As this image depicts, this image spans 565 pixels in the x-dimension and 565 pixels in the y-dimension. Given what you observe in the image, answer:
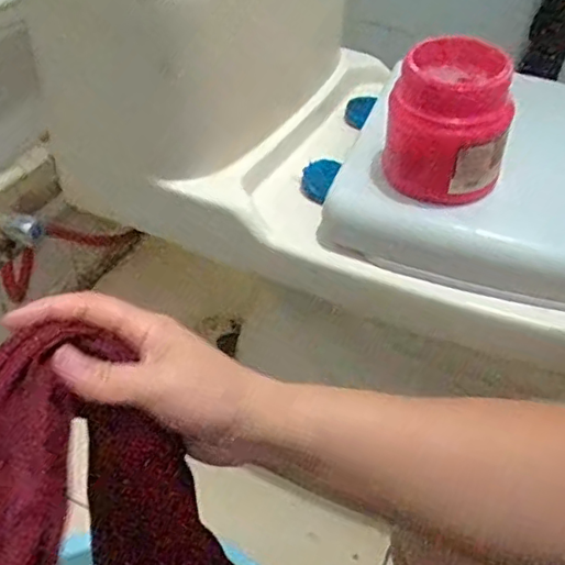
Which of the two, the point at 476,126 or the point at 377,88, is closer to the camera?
the point at 476,126

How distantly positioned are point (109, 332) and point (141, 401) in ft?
0.136

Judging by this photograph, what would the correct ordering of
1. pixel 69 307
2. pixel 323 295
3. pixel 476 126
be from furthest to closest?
1. pixel 323 295
2. pixel 476 126
3. pixel 69 307

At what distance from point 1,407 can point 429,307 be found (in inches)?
14.42

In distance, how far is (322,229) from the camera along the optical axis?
0.591m

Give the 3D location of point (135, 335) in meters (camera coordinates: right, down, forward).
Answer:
(-0.077, 0.028, 0.347)

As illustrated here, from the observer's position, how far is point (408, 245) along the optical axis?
0.558 meters

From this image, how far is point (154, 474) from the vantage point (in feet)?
1.487

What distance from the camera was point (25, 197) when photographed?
76.0cm

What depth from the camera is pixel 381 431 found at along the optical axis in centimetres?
35.8

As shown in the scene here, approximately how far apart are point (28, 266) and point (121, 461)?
0.444 metres

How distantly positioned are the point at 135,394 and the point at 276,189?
360 millimetres

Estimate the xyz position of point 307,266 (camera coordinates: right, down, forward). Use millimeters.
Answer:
(23, -15, 609)

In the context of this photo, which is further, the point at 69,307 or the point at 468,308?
the point at 468,308

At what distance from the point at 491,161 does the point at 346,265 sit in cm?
15.0

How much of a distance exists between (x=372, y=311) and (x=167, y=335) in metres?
0.288

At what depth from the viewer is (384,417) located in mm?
360

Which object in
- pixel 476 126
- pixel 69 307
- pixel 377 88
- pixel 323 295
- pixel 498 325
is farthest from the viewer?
pixel 377 88

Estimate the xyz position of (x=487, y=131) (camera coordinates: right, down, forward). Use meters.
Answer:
(0.158, -0.116, 0.504)

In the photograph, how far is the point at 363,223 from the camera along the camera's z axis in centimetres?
57.1

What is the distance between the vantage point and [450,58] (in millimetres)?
537

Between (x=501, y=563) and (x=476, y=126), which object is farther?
(x=476, y=126)

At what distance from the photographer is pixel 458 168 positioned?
0.528 meters
